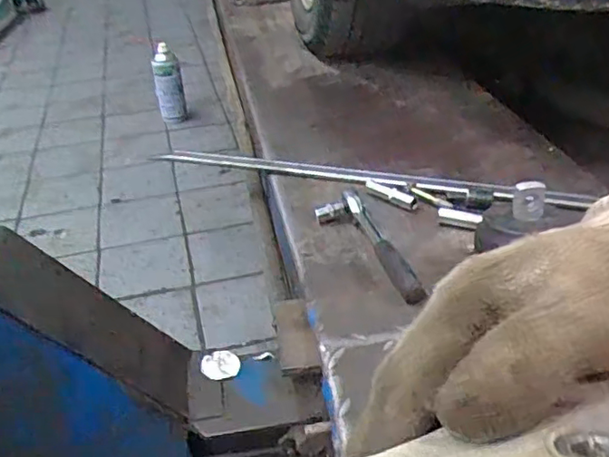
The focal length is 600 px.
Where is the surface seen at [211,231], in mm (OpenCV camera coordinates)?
(-173, 6, 1108)

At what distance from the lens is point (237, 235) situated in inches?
42.59

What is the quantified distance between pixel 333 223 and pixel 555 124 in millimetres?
726

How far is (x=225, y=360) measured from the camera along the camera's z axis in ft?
2.045

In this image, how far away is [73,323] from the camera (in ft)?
1.673

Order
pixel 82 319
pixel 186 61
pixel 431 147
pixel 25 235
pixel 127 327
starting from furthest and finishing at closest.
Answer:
pixel 186 61
pixel 25 235
pixel 431 147
pixel 127 327
pixel 82 319

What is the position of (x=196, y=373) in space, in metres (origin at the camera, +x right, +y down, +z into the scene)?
(-0.109, 0.146, 0.602)

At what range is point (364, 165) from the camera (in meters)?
0.926

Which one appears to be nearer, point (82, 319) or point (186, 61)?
point (82, 319)

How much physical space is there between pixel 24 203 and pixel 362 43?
779 millimetres

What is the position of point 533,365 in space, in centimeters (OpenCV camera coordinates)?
(7.2, 4.3, 18.8)

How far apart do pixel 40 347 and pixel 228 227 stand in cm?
64.1

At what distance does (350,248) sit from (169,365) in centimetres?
28.4

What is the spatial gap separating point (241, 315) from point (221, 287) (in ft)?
0.276

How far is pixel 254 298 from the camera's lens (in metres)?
0.915

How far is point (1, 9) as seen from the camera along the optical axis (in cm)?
222.8

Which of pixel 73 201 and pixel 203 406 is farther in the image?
pixel 73 201

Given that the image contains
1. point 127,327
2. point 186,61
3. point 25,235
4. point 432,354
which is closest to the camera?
point 432,354

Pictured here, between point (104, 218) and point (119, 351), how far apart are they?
0.654m

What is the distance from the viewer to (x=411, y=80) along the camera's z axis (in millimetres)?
1192

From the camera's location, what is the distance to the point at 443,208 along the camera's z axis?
2.633 feet

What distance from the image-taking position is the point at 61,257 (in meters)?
1.024

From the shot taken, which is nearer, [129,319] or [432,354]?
[432,354]
